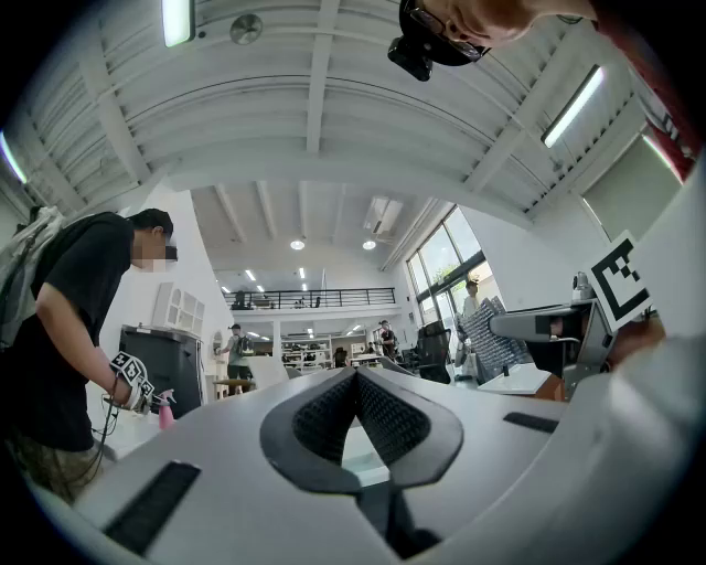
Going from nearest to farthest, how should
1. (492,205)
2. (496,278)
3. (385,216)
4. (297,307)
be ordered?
1. (492,205)
2. (496,278)
3. (385,216)
4. (297,307)

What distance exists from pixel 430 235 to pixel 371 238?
2.33 metres

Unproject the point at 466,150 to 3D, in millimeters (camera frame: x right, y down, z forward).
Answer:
(1226, -1441, 1276)

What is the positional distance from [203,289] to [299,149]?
9.850 feet

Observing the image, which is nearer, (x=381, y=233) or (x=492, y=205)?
(x=492, y=205)

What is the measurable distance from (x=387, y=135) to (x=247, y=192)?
4.84 metres

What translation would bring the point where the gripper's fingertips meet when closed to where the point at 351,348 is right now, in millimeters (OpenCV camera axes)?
(-4, 2463, 6283)

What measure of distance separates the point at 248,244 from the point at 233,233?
73.0 centimetres

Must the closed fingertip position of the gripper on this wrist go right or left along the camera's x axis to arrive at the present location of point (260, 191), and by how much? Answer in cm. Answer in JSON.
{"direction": "left", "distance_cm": 265.8}

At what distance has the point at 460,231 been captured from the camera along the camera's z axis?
393.8cm

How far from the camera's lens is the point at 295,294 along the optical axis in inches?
239.92

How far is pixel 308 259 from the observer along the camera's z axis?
6355 millimetres

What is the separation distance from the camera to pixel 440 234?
4.68 metres

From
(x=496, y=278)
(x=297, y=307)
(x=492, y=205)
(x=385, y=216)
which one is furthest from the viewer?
(x=297, y=307)

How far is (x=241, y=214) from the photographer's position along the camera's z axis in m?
4.81

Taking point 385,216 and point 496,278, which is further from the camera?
point 385,216

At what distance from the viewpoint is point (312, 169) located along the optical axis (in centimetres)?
122.0

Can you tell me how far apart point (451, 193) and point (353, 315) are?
510.9cm

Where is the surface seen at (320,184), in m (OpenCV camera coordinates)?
(-0.903, -2.954, 4.414)

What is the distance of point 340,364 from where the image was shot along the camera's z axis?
15.946 feet

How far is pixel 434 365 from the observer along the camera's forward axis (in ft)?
4.83

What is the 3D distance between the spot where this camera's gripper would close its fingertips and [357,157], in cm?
167.9

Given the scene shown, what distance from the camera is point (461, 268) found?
4005 mm

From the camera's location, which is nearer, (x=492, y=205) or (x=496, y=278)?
(x=492, y=205)

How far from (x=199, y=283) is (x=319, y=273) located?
4.39m

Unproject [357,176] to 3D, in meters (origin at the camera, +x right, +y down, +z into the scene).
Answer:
(0.060, -0.982, 1.336)

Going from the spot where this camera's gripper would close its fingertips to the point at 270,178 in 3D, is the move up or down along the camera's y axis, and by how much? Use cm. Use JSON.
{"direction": "up", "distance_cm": 98.3}
